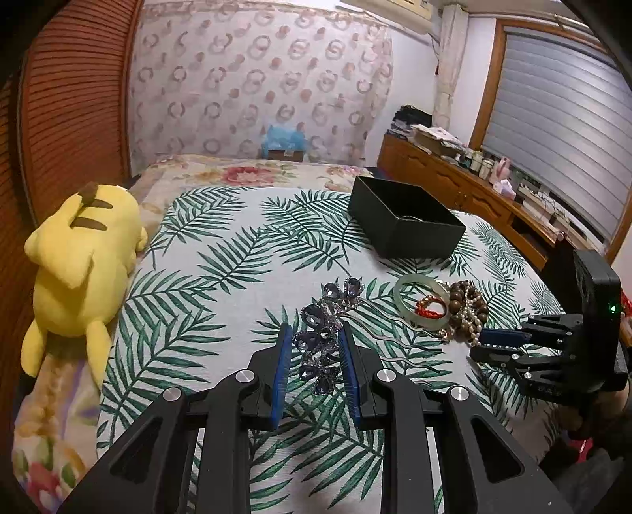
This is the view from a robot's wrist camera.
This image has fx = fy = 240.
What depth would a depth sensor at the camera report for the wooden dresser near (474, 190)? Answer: approximately 127.9 centimetres
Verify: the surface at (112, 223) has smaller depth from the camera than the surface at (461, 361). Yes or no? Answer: no
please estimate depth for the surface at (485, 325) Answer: approximately 23.2 centimetres
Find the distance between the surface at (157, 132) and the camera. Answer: approximately 147.9 centimetres
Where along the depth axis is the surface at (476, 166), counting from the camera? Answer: approximately 148.6 centimetres
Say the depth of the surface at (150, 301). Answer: approximately 18.0 centimetres
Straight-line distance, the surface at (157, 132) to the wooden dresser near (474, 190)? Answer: approximately 245.2 centimetres
